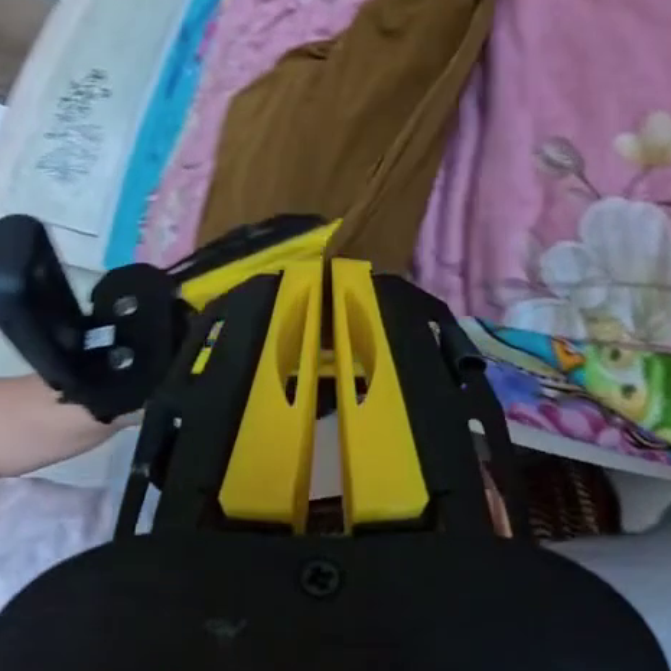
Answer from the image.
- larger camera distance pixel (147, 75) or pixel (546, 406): pixel (147, 75)
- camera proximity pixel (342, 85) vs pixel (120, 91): pixel (342, 85)
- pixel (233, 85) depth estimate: 21 inches
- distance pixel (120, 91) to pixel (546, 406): 57 inches
